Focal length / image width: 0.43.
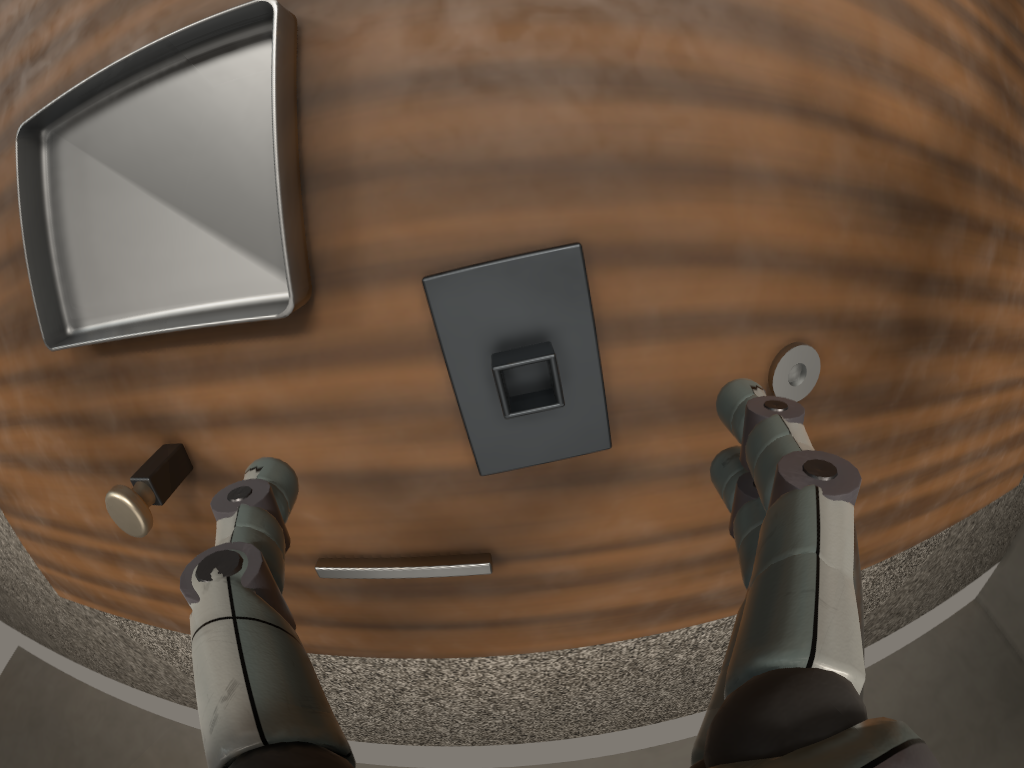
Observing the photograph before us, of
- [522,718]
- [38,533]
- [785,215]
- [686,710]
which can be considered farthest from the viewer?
[686,710]

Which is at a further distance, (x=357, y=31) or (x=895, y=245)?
(x=895, y=245)

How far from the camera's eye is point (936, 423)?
0.276 meters

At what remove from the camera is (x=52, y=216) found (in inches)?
6.55

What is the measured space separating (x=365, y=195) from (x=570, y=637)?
14.48 inches

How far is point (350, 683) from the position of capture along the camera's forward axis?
183.4 cm

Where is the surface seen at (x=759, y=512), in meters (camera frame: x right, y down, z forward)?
(0.061, 0.032, 0.094)

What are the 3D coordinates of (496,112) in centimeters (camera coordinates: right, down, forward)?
(-0.7, -12.7, 18.0)

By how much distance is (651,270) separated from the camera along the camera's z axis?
0.215 metres

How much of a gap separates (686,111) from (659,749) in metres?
3.917

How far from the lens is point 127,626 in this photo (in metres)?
1.737

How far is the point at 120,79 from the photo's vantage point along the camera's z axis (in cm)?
13.8

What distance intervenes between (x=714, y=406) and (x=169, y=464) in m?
0.352

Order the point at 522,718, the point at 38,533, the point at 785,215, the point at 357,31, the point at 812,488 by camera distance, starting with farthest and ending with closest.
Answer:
the point at 522,718 > the point at 38,533 > the point at 785,215 > the point at 357,31 > the point at 812,488

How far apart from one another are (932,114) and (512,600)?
1.608ft

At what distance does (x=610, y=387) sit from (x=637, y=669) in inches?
88.74

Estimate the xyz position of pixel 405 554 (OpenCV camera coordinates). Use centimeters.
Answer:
(-7.5, 12.0, 28.8)

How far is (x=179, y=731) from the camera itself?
7.826ft

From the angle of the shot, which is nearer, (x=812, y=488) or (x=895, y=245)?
(x=812, y=488)

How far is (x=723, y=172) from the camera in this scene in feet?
0.637

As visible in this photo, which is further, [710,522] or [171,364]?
[710,522]

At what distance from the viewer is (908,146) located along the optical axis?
180 millimetres

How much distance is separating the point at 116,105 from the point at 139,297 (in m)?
0.124
